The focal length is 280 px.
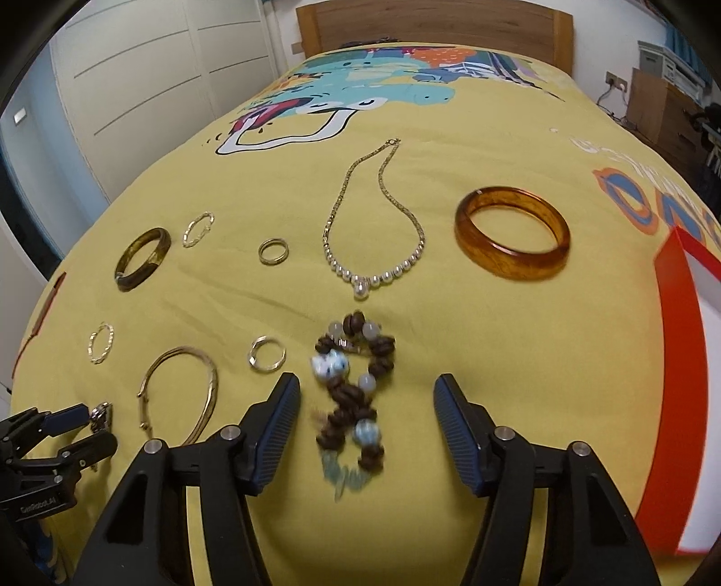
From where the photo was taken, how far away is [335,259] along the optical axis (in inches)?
6.19

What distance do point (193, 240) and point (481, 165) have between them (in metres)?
0.251

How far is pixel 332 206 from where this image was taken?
0.613ft

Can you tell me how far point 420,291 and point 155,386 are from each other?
167mm

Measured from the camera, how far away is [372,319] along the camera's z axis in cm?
13.1

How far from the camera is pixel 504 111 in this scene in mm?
318

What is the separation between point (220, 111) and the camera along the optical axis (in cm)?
102.0

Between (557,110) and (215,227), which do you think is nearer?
(215,227)

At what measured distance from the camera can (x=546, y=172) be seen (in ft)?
0.611

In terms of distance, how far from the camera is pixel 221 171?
0.917 feet

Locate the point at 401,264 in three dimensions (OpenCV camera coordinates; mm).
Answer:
(19, -23, 146)

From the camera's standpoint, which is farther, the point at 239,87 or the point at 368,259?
the point at 239,87

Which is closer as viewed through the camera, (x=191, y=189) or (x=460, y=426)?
(x=460, y=426)

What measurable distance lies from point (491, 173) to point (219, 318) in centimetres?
22.2

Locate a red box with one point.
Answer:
(680, 342)

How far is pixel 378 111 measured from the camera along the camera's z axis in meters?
0.312

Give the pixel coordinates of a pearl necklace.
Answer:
[373,243]

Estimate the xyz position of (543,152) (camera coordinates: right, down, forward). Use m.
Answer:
(0.185, -0.162, 0.214)

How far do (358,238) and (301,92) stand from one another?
2.118ft

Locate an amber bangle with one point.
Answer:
(511, 234)
